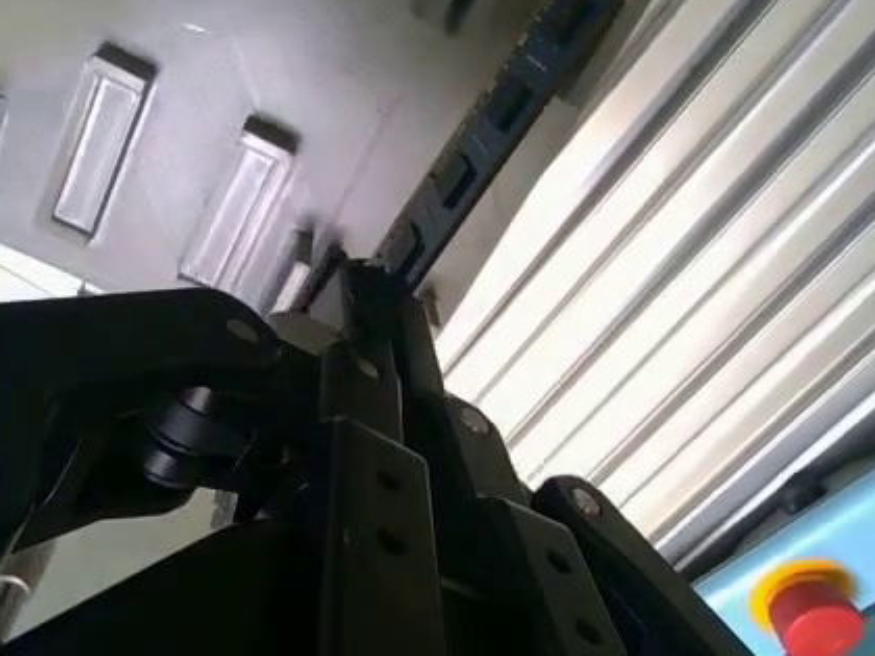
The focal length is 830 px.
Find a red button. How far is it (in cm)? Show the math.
Pixel: (817, 625)
Opposite edges: (780, 639), (851, 603)
Size in pixels = sqrt((851 - 780)^2 + (639 - 603)^2) = 80 px
True size ≈ 2.7 cm
Depth = focal length * true size / size in pixels = 830 * 2.7 / 80 = 28.0 cm
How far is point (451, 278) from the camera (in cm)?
27.4
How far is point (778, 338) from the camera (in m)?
0.292
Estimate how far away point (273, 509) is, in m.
0.105
